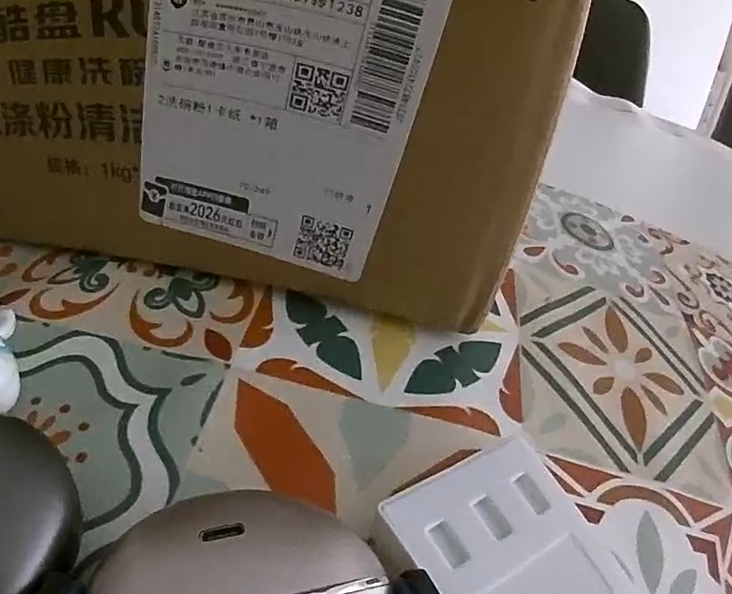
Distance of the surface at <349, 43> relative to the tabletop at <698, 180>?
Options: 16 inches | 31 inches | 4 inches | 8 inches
16 inches
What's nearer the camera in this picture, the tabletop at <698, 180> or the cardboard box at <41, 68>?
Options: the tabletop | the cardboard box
the cardboard box
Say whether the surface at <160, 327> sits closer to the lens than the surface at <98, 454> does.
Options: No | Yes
No
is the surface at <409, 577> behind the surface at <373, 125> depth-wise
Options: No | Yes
No
